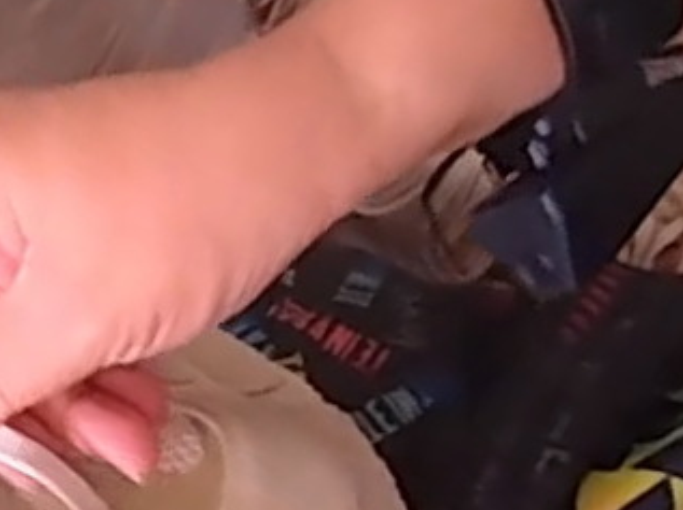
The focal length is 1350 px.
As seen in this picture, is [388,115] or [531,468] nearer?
[388,115]

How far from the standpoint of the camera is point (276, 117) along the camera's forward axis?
28.4 centimetres

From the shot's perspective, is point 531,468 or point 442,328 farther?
point 442,328

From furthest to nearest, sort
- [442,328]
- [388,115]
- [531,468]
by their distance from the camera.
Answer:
[442,328]
[531,468]
[388,115]

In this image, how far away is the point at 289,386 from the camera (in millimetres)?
417

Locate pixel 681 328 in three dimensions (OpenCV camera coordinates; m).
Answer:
(0.108, 0.024, 0.450)

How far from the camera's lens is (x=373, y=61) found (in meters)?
0.295

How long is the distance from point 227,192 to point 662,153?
14.3 centimetres

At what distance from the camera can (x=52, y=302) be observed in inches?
11.12

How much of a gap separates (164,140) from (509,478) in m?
0.167

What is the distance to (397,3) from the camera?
299mm

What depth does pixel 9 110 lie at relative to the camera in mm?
285

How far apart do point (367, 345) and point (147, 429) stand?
12.9 cm

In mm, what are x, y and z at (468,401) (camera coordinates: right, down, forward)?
(38, 45, 416)

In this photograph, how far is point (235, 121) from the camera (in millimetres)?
281

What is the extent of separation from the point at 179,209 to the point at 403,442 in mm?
158

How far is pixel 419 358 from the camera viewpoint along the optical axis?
43.1cm

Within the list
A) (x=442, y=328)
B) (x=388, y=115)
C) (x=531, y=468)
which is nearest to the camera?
(x=388, y=115)

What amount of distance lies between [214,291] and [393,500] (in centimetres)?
14.0

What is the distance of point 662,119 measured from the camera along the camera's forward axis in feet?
1.221

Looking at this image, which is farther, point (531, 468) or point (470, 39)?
point (531, 468)

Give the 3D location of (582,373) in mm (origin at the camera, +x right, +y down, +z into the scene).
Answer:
(73, 37, 421)

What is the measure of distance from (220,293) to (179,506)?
0.077 metres
